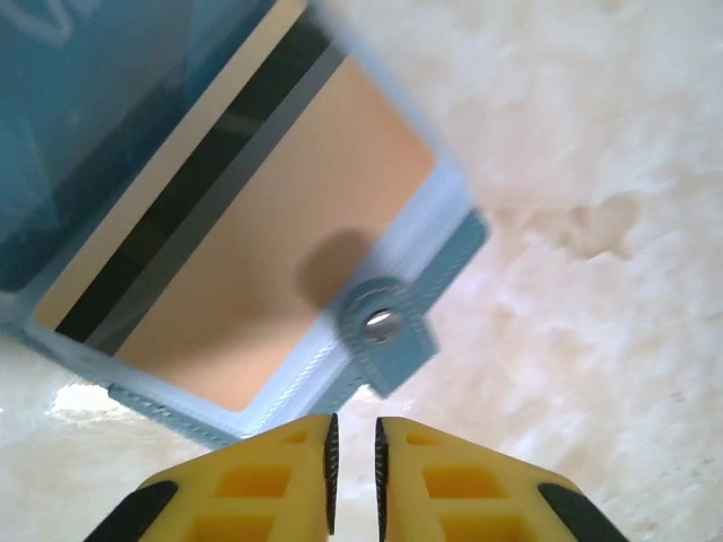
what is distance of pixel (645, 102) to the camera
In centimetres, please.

16.4 cm

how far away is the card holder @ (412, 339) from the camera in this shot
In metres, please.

0.121 m

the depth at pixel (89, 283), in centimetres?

9.1 cm

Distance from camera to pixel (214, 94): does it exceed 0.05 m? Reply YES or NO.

YES

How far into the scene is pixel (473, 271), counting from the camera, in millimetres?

151 mm

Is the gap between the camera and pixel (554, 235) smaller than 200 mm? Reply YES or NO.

YES

